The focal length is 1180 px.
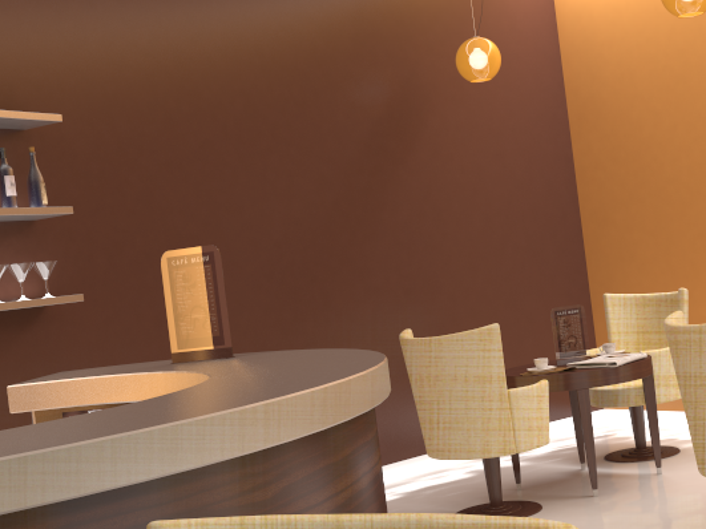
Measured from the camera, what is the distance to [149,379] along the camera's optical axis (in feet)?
13.4

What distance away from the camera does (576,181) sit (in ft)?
29.0

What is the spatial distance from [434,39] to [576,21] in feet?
4.04

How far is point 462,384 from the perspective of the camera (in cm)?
587

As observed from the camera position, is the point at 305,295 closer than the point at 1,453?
No

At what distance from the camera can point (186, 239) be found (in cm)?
672

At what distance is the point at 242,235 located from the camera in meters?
7.02

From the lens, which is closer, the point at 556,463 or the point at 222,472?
the point at 222,472

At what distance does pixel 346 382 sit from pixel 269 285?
4.30 m

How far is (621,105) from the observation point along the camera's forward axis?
27.4 ft

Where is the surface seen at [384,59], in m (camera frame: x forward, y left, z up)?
(7.89, -0.22, 1.37)

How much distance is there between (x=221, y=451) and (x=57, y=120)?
3.69 metres

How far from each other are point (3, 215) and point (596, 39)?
4726 millimetres

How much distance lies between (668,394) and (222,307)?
3.60 metres

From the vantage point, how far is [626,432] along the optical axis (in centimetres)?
819

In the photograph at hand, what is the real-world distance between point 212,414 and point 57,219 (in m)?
3.84

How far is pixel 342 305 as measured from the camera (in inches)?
295

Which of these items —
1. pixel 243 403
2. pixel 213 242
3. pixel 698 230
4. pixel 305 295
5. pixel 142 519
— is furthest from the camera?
pixel 698 230

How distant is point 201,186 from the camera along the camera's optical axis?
6834 millimetres

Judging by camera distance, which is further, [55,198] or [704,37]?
[704,37]

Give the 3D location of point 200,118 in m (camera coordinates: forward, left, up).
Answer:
(6.87, 0.87, 0.83)

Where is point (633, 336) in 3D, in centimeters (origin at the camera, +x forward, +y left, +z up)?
(758, -183, -48)

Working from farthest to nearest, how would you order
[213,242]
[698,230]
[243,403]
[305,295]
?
[698,230] → [305,295] → [213,242] → [243,403]
